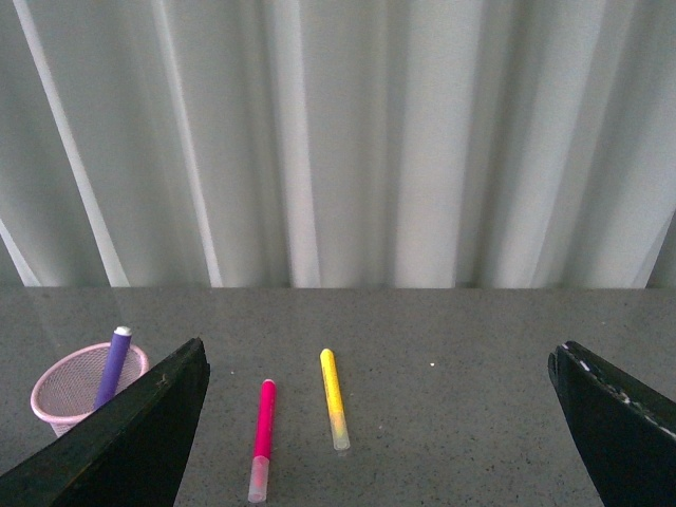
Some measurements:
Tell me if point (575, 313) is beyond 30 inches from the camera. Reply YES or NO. NO
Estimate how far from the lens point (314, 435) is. 16.5 inches
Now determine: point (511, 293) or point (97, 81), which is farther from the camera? point (511, 293)
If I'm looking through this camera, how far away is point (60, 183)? 24.7 inches
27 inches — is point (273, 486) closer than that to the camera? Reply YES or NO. YES
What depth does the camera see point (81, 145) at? 21.1 inches
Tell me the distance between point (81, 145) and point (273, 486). 18.5 inches
